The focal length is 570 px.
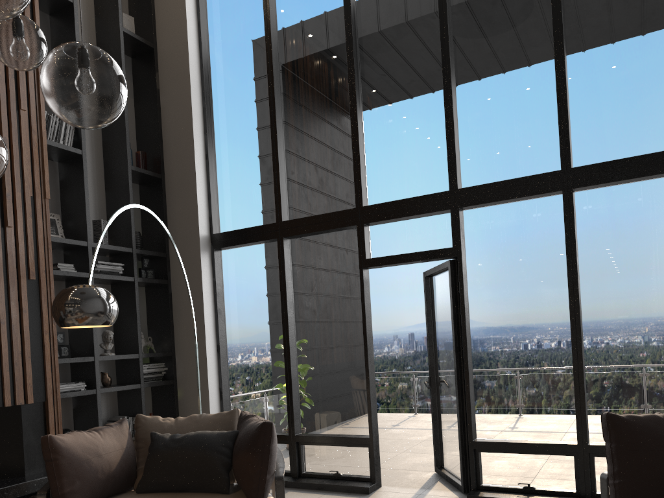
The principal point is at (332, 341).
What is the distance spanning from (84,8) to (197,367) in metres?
3.79

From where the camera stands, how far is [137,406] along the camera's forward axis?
5528 mm

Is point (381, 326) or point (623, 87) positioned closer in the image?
point (623, 87)

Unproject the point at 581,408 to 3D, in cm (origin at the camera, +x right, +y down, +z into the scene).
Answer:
(185, 50, 421)

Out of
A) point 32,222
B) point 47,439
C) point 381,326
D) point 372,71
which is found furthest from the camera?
point 381,326

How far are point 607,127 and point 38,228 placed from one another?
439cm

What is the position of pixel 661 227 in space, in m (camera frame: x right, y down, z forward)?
(2.34, -0.80, 4.02)

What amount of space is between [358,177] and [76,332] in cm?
290

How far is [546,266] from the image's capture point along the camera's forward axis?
4398mm

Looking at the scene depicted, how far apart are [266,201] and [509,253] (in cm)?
245

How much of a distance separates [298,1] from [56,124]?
2516 millimetres

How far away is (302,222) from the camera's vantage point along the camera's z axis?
17.5ft

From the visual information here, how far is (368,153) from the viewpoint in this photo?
509 cm

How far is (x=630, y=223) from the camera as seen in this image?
412 centimetres

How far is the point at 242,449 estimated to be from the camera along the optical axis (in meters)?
3.49

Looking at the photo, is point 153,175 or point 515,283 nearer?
point 515,283

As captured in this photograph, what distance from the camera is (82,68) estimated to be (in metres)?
1.57

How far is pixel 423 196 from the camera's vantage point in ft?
15.6

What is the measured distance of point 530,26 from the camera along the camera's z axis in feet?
14.5

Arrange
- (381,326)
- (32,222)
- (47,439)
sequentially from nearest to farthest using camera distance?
1. (47,439)
2. (32,222)
3. (381,326)

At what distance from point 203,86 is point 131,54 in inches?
35.2

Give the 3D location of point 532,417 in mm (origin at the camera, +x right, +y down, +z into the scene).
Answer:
(1581, 605, 4484)

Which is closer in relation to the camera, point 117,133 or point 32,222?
point 32,222
